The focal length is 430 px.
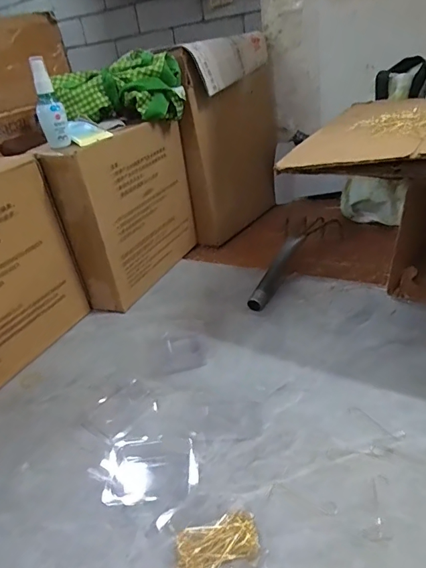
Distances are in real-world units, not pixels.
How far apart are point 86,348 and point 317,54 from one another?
82.1cm

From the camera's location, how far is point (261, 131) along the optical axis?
105.2 cm

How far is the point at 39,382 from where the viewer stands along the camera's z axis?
2.003ft

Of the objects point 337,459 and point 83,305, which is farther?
point 83,305

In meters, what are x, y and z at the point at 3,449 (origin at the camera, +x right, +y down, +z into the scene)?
(-0.248, 0.195, 0.508)

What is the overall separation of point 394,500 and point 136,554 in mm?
233

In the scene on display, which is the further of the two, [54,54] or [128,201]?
[54,54]

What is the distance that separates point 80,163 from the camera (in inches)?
24.09

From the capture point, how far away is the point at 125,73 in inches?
28.54

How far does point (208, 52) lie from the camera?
79.2cm

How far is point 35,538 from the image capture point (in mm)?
406

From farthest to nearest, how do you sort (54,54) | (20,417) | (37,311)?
(54,54) > (37,311) > (20,417)

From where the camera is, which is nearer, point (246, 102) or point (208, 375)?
point (208, 375)

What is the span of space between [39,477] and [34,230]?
1.130 feet

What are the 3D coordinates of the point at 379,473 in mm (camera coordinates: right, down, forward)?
(158, 180, 408)

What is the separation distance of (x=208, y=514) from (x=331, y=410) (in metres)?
0.177

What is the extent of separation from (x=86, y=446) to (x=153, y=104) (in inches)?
21.64

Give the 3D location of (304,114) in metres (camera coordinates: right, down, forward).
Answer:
(0.228, -0.424, 1.072)

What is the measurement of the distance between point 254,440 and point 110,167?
1.486ft

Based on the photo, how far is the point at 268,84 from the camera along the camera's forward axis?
1058 mm

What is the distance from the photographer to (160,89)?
729 mm

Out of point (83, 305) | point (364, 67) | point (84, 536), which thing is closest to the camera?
point (84, 536)

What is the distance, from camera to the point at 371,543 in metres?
0.356
